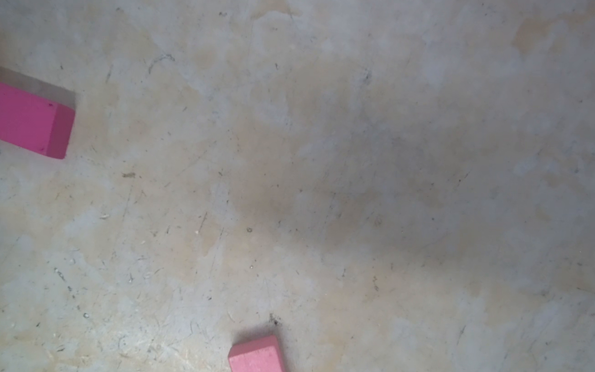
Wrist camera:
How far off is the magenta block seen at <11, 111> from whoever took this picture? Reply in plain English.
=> Its depth is about 155 millimeters.
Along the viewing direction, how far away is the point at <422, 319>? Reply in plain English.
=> Around 179 millimeters.
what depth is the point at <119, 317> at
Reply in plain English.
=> Estimated at 168 millimeters.
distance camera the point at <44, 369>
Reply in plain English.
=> Somewhere near 164 millimeters.
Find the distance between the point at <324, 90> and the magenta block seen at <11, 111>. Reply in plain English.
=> approx 170 millimeters
